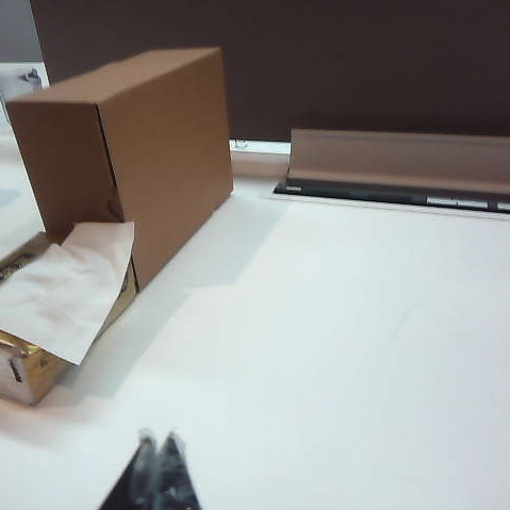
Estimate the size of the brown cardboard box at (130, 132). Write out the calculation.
Actual span ≈ 19.4 cm
Opposite edges: (108, 65), (171, 257)
Apparent span = √((171 − 108)² + (257 − 65)²) = 202 px
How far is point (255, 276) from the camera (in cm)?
45.4
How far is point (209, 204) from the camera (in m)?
0.555
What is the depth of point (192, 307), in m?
0.420
